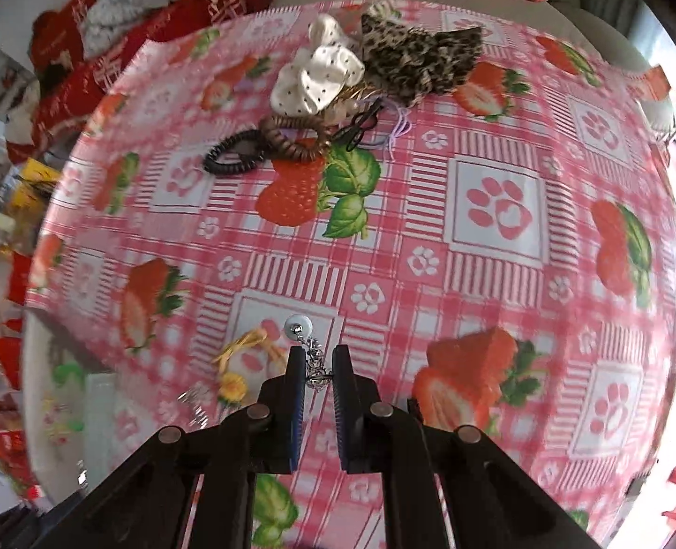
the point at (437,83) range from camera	6.8in.
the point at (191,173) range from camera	8.8in.
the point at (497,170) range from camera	6.8in.
